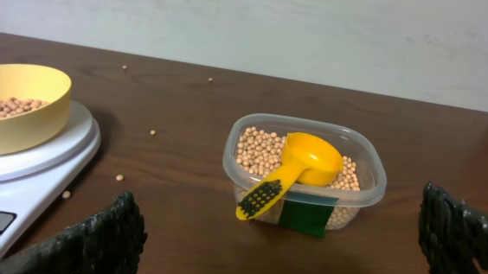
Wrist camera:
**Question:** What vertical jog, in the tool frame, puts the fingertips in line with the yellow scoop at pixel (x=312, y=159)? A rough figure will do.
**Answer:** 86 mm down

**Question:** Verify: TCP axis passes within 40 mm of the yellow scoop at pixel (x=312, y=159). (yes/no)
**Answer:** no

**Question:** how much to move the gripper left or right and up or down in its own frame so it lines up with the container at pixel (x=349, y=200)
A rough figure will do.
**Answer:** 64 mm right and 92 mm down

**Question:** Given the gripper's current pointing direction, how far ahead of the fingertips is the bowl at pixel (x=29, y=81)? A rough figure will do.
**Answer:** 226 mm

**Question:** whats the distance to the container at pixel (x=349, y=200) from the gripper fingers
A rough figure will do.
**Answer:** 163 mm

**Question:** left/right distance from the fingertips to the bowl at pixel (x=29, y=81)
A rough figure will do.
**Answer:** 274 mm left

